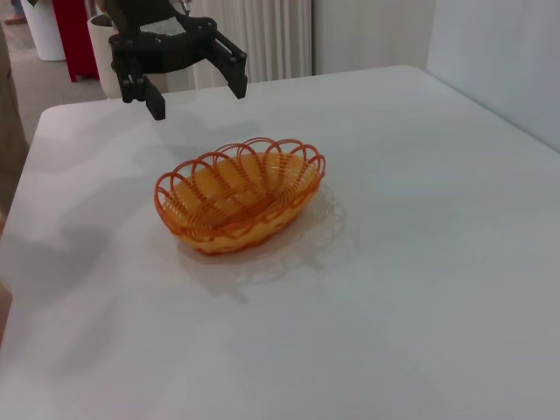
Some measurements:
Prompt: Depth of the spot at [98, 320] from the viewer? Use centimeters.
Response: 38.8 cm.

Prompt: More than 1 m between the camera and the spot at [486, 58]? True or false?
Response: False.

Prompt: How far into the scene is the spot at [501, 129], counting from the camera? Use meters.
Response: 0.642 m.

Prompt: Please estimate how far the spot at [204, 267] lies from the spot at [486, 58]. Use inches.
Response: 18.9 in.

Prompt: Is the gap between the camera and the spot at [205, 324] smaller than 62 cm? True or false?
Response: True.

